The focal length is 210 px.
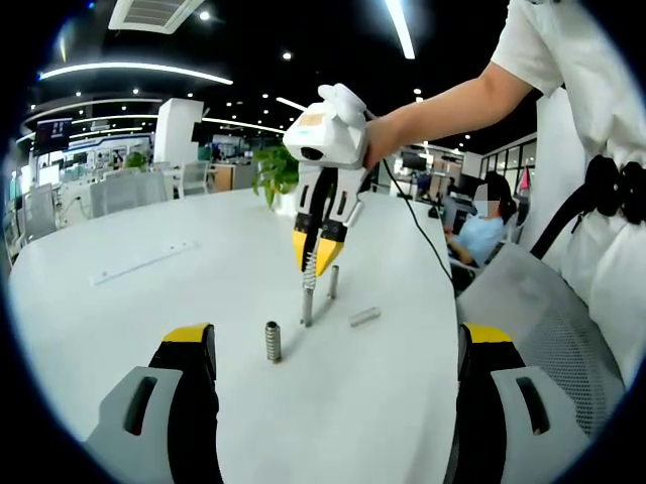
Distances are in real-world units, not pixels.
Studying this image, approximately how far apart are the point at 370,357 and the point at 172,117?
647.6 centimetres

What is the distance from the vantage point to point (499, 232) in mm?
893

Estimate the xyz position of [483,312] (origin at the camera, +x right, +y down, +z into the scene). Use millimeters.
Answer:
(257, 128, 279)

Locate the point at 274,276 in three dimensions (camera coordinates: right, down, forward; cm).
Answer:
(-10.8, 7.4, 38.4)

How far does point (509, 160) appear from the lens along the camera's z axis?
3.625 metres

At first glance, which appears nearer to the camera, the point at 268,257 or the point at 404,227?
the point at 268,257

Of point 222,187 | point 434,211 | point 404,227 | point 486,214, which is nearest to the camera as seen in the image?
point 404,227

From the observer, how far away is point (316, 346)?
24.4 centimetres

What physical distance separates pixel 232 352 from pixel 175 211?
731mm

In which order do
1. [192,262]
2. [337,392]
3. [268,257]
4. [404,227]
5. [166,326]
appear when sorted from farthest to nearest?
[404,227] > [268,257] > [192,262] > [166,326] > [337,392]

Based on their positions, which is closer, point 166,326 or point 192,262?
point 166,326

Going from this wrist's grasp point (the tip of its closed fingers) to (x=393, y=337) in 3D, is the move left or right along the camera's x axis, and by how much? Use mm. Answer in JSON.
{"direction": "right", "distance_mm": 83}

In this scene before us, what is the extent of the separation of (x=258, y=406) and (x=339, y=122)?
0.910 ft

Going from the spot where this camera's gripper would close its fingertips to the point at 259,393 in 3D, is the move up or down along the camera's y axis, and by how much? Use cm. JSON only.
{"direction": "down", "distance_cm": 10.0}

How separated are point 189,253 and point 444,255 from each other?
2.309ft

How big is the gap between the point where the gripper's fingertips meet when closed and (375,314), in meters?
0.210

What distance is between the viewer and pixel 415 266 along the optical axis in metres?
0.505

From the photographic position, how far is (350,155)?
0.191 meters

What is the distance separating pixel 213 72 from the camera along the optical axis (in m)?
2.970

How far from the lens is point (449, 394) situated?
170mm

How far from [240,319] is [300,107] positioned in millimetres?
6143

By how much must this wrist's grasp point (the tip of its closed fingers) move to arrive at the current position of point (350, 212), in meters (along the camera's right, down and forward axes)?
(0.016, -0.084, 0.106)

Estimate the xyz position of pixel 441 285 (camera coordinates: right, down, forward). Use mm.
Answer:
(243, 109, 422)

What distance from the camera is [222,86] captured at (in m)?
3.720

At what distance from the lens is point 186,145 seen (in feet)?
14.415

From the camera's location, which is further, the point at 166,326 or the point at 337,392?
the point at 166,326

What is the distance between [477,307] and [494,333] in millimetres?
297
